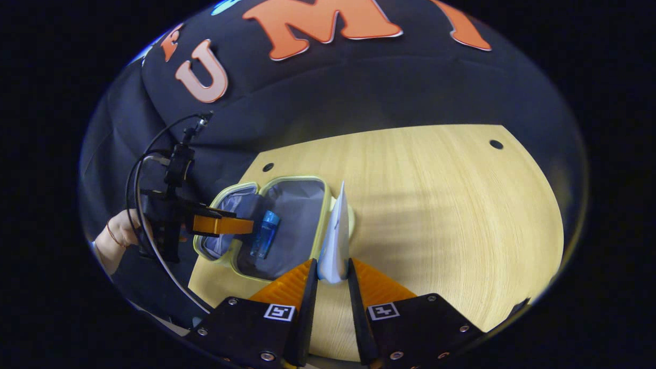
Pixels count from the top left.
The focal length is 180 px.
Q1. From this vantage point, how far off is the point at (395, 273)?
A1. 25.7 centimetres, roughly.

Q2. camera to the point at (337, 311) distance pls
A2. It's roughly 23.2 centimetres from the lens.

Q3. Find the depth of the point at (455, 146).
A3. 40.5 centimetres or so.

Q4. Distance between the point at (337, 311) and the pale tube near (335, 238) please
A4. Approximately 23.7 centimetres.

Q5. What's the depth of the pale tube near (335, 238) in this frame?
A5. Estimated at 12.7 centimetres.

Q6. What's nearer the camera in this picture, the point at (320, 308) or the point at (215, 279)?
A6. The point at (320, 308) is closest.

